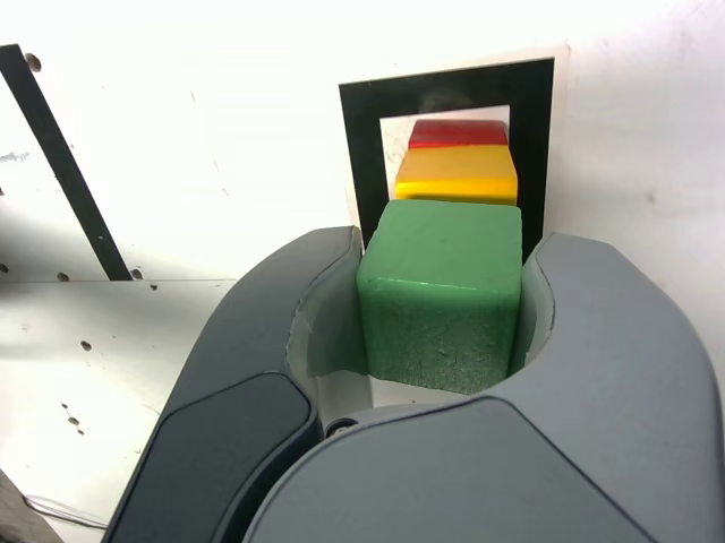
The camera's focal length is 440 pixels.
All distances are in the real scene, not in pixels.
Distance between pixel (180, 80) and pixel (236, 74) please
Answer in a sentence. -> The actual distance between pixel (180, 80) and pixel (236, 74) is close to 3.2 centimetres.
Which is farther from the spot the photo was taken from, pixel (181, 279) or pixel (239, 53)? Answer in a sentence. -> In this photo, of pixel (181, 279) and pixel (239, 53), the more distant one is pixel (181, 279).
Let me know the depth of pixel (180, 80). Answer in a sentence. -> The camera is separated from pixel (180, 80) by 22.8 centimetres.
